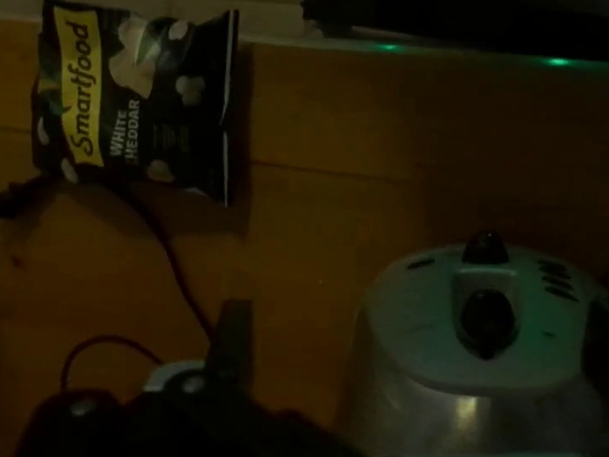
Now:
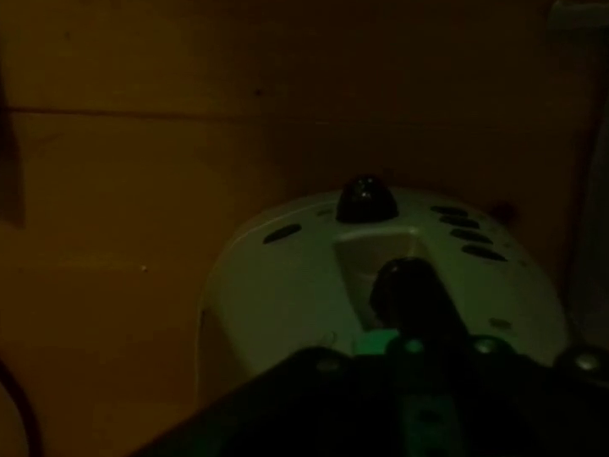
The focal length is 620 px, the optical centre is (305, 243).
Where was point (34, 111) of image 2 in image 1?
[266, 164]
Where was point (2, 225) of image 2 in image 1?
[233, 239]
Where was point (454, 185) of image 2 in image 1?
[570, 251]
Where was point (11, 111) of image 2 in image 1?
[252, 163]
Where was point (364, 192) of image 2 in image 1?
[483, 242]
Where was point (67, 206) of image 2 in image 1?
[276, 231]
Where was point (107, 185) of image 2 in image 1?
[305, 220]
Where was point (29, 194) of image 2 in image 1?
[253, 220]
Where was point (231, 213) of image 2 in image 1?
[389, 250]
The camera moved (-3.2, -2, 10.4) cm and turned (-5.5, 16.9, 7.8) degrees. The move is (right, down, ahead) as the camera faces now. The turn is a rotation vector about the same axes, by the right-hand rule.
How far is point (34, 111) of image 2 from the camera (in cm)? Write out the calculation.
Match in image 1: (266, 164)
Lens distortion: small
Corrected for the turn = (266, 164) rotated by (5.5, -16.9, -7.8) degrees = (55, 115)
Parallax in x = 55 - 34 = 21 px
Pixels from centre = 55 - 305 = -250 px
Depth = (focal length * move right - pixels from centre * move ahead) / parallax = (620 * (-3.2) - (-250) * 10.4) / 21 = (-1984 - (-2600)) / 21 = 616 / 21 = 29.3 cm
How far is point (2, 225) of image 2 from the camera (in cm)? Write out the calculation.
Match in image 1: (233, 239)
Lens distortion: small
Corrected for the turn = (233, 239) rotated by (5.5, -16.9, -7.8) degrees = (31, 200)
Parallax in x = 31 - 2 = 29 px
Pixels from centre = 31 - 305 = -274 px
Depth = (focal length * move right - pixels from centre * move ahead) / parallax = (620 * (-3.2) - (-274) * 10.4) / 29 = (-1984 - (-2849.6)) / 29 = 865.6 / 29 = 29.8 cm
